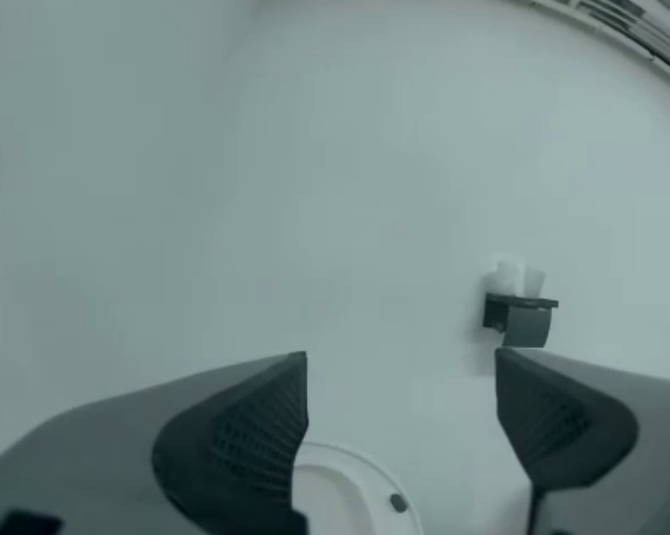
If I drew a straight line from point [221, 27] to point [495, 324], how long would it be (cm)?
About 143.6 cm
If I drew a straight line from point [294, 441] to point [282, 269], how long would it be (cm)?
About 70.3 cm
If I drew a straight line from point [620, 83] to point [532, 157], how long would it be (cm)?
About 89.9 cm
